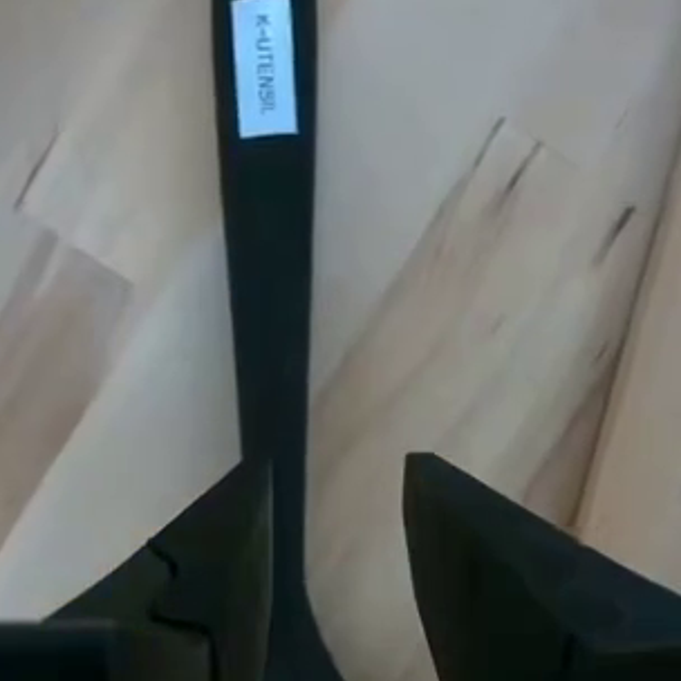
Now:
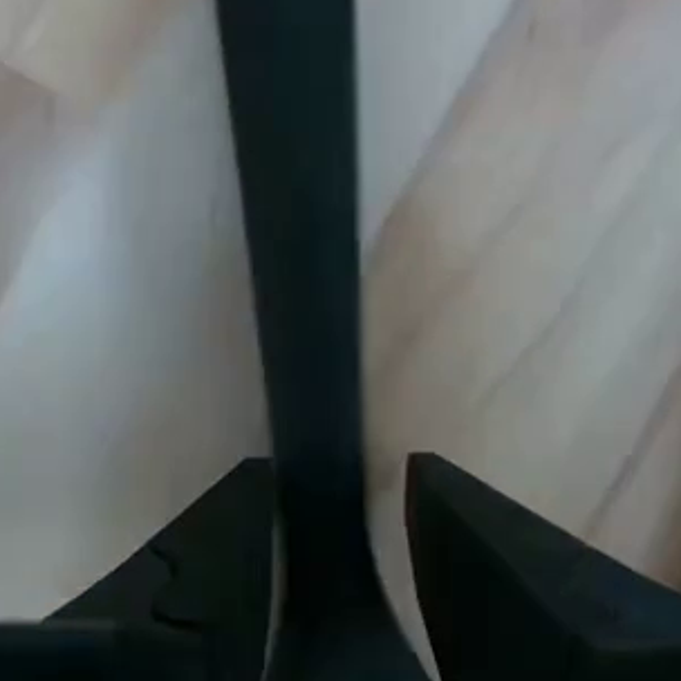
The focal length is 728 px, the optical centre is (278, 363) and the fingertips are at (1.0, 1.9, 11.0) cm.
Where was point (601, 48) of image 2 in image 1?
[487, 263]
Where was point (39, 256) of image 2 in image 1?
[113, 382]
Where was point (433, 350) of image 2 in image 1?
[362, 454]
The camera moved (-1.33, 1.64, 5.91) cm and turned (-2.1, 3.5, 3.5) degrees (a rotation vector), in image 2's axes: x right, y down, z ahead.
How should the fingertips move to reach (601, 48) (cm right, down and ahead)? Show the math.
Match in image 1: (487, 263)
Lens distortion: small
With the camera's turn undone = (487, 263) rotated by (2.1, -3.5, -3.5) degrees = (434, 226)
Shift in y = 226 - 48 = 178 px
Pixels from centre = 226 - 363 = -137 px
Depth = (focal length · move down - pixels from centre · move ahead) / shift = (728 · 1.64 - (-137) · 5.91) / 178 = (1193.92 - (-809.67)) / 178 = 2003.59 / 178 = 11.3 cm
Right of the camera = (x - centre x) · depth / focal length = (601 - 278) · 11.3 / 728 = 5.0 cm
Down from the camera = (y - centre y) · depth / focal length = (48 - 363) · 11.3 / 728 = -4.9 cm
From the fingertips = (right, down, depth) - fingertips = (5.0, -4.9, 11.3) - (1.0, 1.9, 11.0) = (4.0, -6.8, 0.3) cm
Between the fingers? no
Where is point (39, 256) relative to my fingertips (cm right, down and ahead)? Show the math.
Match in image 1: (113, 382)
Lens distortion: small
With the camera's turn undone = (113, 382) rotated by (2.1, -3.5, -3.5) degrees = (66, 367)
Shift in y = 367 - 256 = 111 px
Pixels from centre = 367 - 363 = 4 px
Depth = (focal length · move down - pixels from centre · move ahead) / shift = (728 · 1.64 - 4 · 5.91) / 111 = (1193.92 - 23.64) / 111 = 1170.28 / 111 = 10.5 cm
Right of the camera = (x - centre x) · depth / focal length = (39 - 278) · 10.5 / 728 = -3.4 cm
Down from the camera = (y - centre y) · depth / focal length = (256 - 363) · 10.5 / 728 = -1.5 cm
From the fingertips = (right, down, depth) - fingertips = (-3.4, -1.5, 10.5) - (1.0, 1.9, 11.0) = (-4.4, -3.4, -0.5) cm
Between the fingers? no
